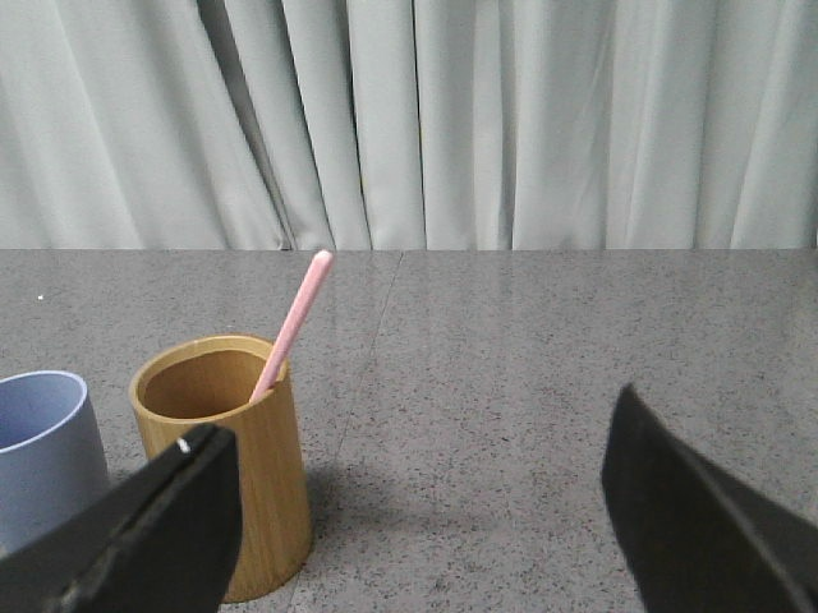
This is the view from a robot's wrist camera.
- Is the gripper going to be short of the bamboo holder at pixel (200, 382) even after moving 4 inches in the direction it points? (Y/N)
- Y
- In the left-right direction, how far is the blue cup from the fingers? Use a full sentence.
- Laterally, the blue cup lies away from the gripper tips by 7.7 inches left.
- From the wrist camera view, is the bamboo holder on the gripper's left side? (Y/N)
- Y
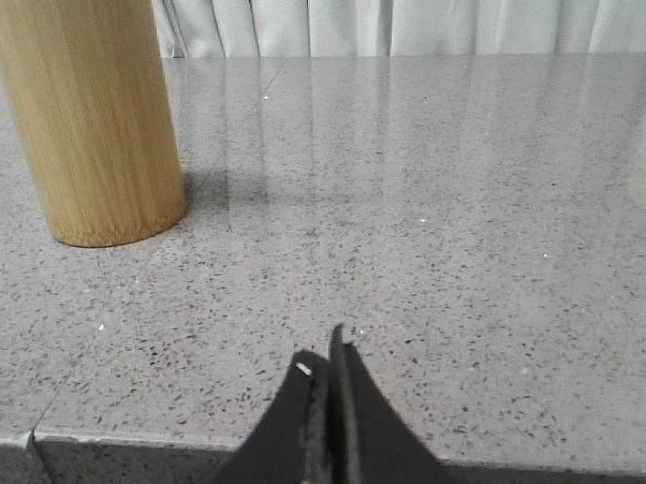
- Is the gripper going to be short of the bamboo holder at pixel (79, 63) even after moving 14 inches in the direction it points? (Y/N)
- N
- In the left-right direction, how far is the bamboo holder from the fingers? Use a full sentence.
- Laterally, the bamboo holder lies away from the gripper tips by 4.5 inches left.
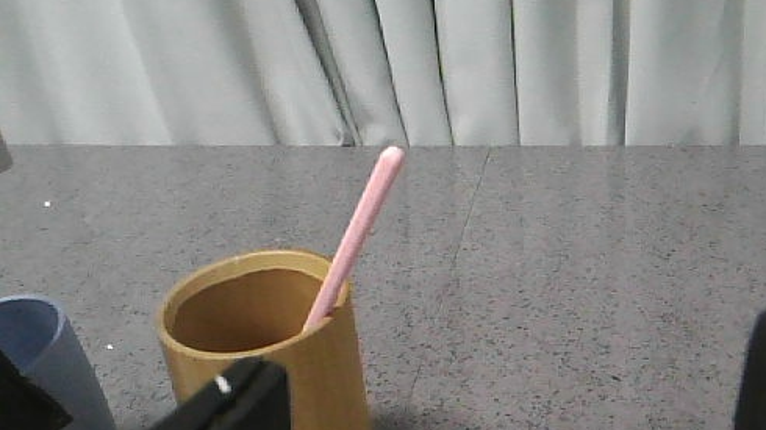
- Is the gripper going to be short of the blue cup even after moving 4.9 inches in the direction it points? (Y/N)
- Y
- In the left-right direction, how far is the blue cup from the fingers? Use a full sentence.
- Laterally, the blue cup lies away from the gripper tips by 7.8 inches left.
